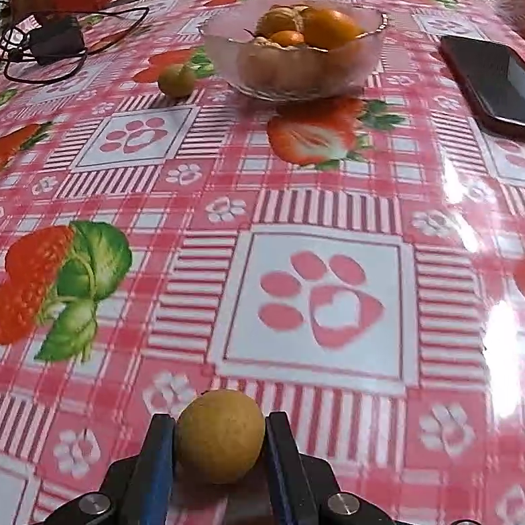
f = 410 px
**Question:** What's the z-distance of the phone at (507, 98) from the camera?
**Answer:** 19.9 centimetres

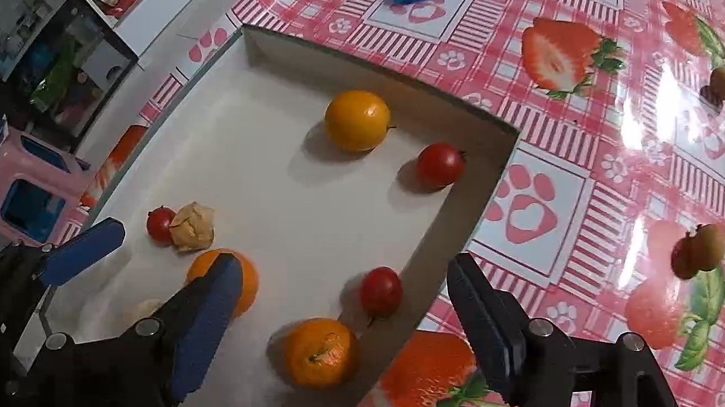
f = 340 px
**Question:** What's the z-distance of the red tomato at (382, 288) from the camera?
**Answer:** 15.0 centimetres

